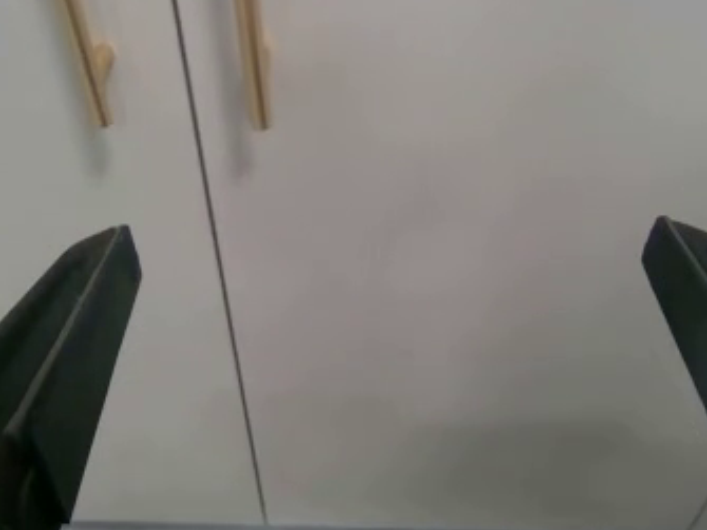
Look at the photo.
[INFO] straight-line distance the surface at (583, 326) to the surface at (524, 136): 16 centimetres
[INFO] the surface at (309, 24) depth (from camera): 32 centimetres
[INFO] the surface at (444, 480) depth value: 60 centimetres
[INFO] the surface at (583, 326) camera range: 46 centimetres
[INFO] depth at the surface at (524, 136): 36 centimetres
